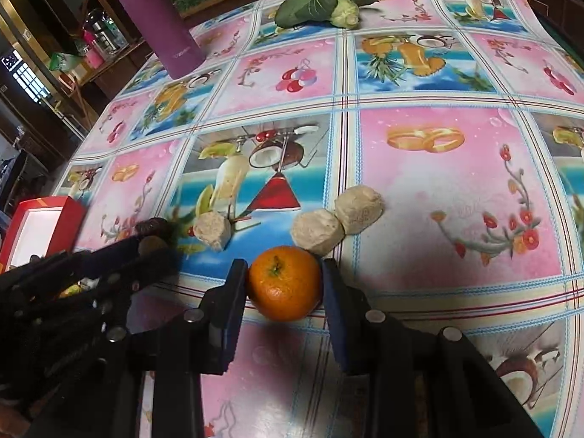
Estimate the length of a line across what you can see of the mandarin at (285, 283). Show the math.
Physical size ≈ 3.4 cm
Endpoints: (285, 245), (285, 322)
Apparent size = 322 − 245 = 77 px
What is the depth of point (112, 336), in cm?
6.2
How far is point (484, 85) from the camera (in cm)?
15.2
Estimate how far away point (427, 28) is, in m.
0.222
